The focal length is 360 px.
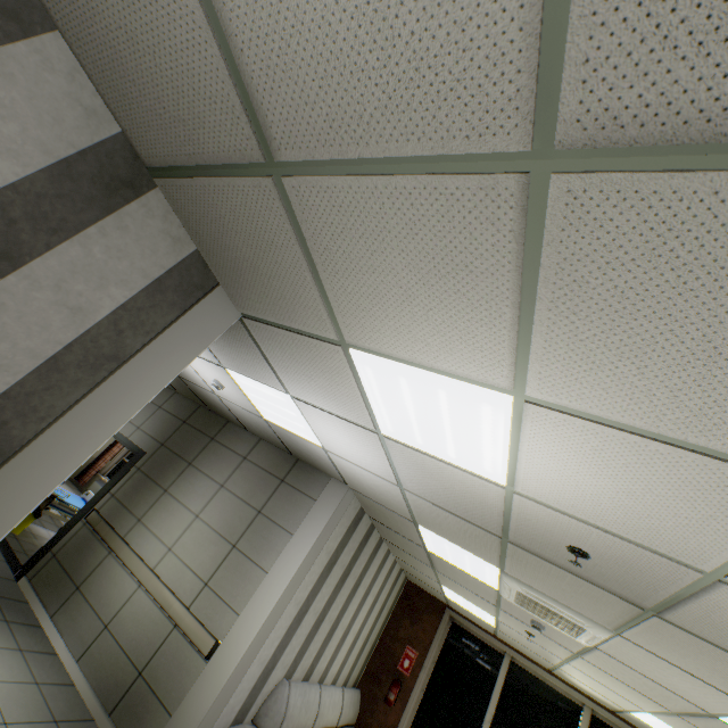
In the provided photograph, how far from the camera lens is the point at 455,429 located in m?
2.16

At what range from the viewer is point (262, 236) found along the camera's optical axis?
5.95 ft

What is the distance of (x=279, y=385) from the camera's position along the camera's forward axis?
3334mm

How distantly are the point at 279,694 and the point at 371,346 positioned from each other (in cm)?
498

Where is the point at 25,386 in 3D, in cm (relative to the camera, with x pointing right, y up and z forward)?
(-166, -11, 179)

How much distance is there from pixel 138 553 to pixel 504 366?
5.56 meters

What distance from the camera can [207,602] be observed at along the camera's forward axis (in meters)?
4.27

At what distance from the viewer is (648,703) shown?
446 cm

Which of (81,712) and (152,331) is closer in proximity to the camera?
(152,331)

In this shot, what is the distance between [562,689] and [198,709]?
21.8ft

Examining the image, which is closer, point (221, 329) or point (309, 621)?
point (221, 329)

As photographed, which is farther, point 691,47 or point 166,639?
point 166,639

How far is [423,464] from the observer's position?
2832mm

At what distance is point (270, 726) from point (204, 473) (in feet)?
10.4

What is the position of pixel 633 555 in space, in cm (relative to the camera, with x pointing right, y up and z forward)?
(156, -111, 211)

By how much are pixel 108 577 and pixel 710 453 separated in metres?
6.27

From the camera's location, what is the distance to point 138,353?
2152 millimetres

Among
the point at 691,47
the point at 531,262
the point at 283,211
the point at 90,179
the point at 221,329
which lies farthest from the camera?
the point at 221,329

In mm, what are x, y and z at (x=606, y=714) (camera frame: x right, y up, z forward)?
(4159, -6010, 6234)

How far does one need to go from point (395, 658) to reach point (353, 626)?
2.07 m

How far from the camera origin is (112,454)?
13094 mm

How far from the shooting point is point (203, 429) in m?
6.14

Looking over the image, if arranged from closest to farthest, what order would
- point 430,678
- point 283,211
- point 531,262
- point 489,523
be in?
point 531,262 → point 283,211 → point 489,523 → point 430,678
